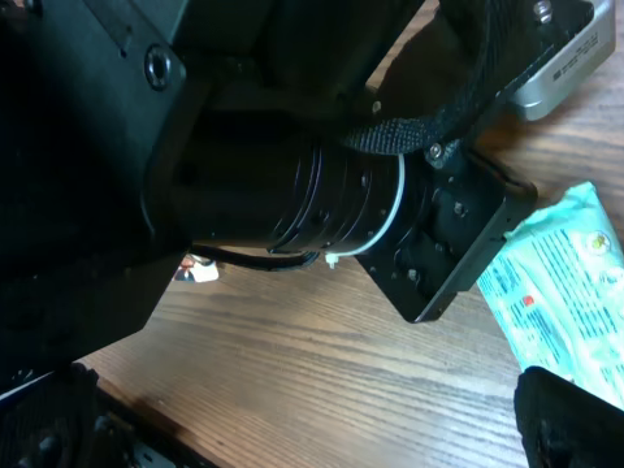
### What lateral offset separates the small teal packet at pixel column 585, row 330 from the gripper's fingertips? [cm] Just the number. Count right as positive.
+14.2

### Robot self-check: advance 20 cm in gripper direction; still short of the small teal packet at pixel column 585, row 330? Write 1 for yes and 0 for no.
0

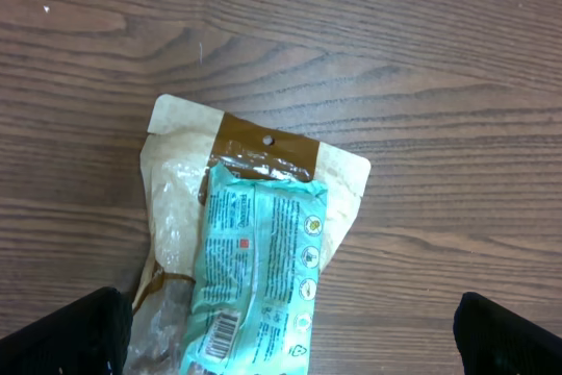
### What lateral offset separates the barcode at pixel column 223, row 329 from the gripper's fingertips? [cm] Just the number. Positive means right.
-3.7

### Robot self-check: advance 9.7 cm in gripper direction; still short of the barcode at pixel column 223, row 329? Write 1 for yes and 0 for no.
0

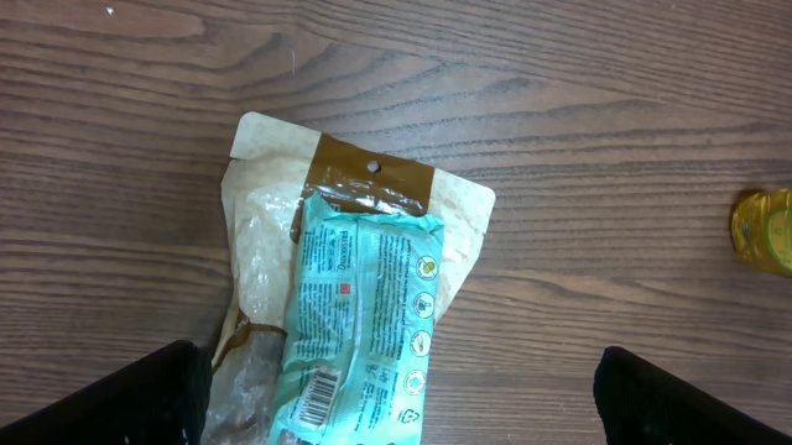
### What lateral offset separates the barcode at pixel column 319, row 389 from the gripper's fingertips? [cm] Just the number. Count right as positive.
-3.7

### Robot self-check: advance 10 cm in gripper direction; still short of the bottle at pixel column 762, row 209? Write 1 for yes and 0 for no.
1

